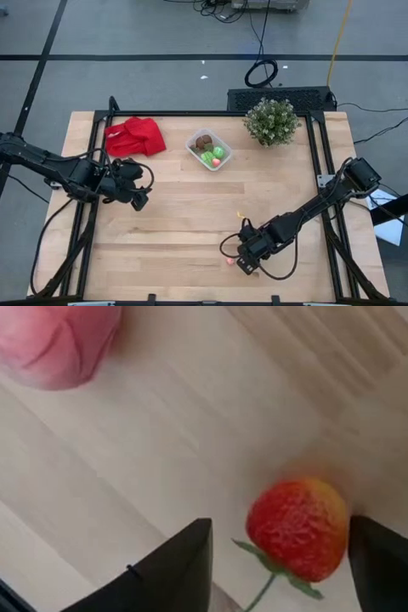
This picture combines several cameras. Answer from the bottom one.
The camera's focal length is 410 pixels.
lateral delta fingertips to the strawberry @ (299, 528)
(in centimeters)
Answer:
0.3 right
